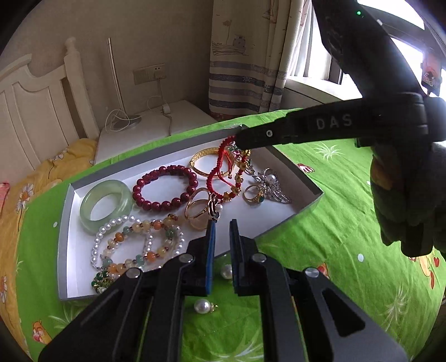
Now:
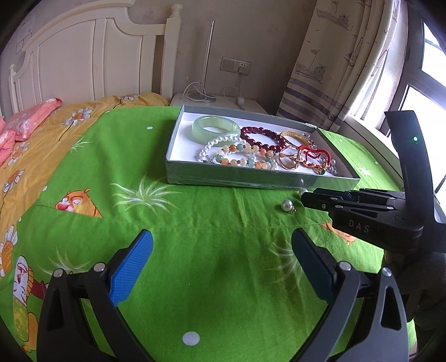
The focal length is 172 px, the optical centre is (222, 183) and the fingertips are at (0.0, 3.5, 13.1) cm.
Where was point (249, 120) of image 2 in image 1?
[149, 161]
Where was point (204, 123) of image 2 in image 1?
[94, 198]
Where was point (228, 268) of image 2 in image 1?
out of view
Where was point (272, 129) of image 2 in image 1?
[176, 158]
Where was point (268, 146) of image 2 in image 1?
[168, 203]
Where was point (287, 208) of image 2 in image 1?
[204, 311]
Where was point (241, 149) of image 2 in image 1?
[130, 233]
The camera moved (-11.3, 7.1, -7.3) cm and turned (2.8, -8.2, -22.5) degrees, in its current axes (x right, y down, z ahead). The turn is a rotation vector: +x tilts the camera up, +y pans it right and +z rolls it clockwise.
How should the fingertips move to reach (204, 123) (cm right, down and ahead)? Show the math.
Same point in image 1: (94, 198)
Lens distortion: too large to triangulate
Depth by eye ≈ 28.0 cm
Right of the camera ≈ -3.1 cm
Down from the camera ≈ -10.3 cm
From the fingertips = (right, down, depth) - fingertips = (-3.1, -10.3, 28.0) - (0.0, 3.5, 13.1) = (-3.1, -13.8, 14.9) cm
Would closing now pinch that exact spot? no
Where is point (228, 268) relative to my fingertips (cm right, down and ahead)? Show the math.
Same point in image 1: out of view, so can't triangulate
Depth by eye ≈ 13.1 cm
Right of the camera ≈ 0.6 cm
Down from the camera ≈ 7.1 cm
From the fingertips = (right, down, depth) - fingertips = (0.6, 7.1, 13.1) - (0.0, 3.5, 13.1) = (0.6, 3.6, 0.0) cm
Would closing now pinch that exact spot? no
